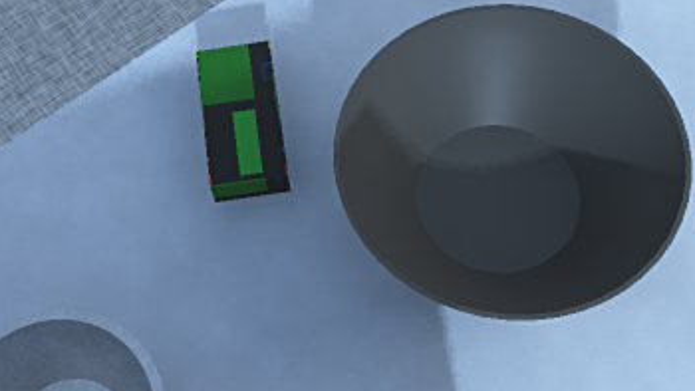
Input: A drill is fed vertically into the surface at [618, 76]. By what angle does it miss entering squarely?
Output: around 58°
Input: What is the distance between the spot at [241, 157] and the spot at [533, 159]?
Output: around 128 millimetres
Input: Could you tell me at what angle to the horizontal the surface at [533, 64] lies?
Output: around 53°
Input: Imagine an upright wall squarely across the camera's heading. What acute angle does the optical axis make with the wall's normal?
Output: around 66°
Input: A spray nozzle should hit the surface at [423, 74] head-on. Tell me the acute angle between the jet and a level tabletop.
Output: around 36°
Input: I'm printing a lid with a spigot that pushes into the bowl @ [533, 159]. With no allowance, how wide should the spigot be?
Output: around 134 millimetres
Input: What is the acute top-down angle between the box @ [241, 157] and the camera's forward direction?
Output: around 5°
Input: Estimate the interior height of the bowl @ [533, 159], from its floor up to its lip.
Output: around 45 millimetres
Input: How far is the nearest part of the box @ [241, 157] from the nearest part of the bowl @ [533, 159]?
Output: around 36 millimetres
